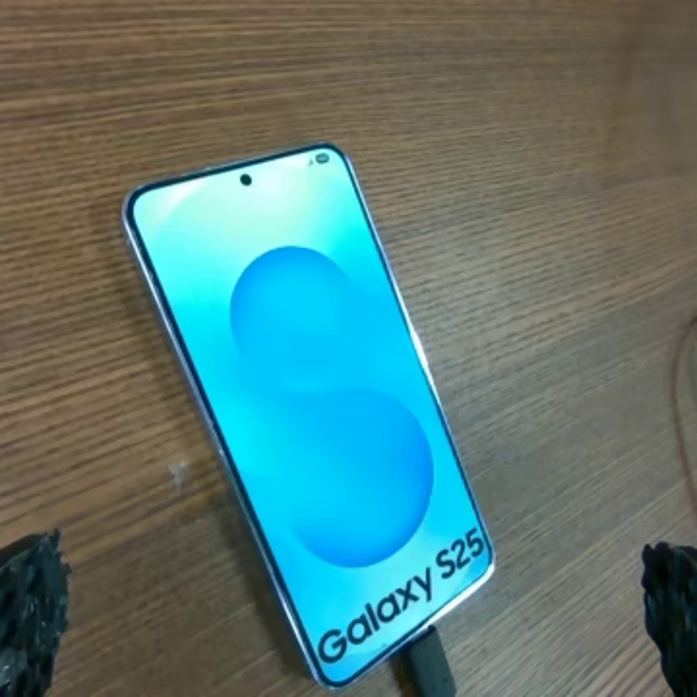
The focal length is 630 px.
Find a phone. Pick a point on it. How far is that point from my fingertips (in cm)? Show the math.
Where the fingertips would meet: at (362, 572), depth ≈ 9.5 cm
Phone: at (254, 239), depth ≈ 17.2 cm
Ahead = object depth - fingertip depth = 17.2 - 9.5 = 7.7 cm
Right of the fingertips ≈ -3.0 cm
Down from the fingertips ≈ -6.4 cm
Total distance = sqrt(ahead^2 + right^2 + down^2) = sqrt(7.7^2 + (-3.0)^2 + (-6.4)^2) = 10.5 cm
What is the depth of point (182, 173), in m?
0.172
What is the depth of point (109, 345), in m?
0.157
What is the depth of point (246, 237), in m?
0.171
